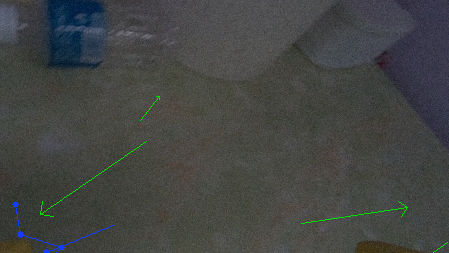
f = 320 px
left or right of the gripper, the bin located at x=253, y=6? Right
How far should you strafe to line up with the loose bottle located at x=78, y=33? Left 3.7 in
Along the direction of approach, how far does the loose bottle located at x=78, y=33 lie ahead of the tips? 7.8 in
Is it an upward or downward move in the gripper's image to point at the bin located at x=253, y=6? Up
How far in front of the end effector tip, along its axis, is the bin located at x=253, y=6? 9.9 in
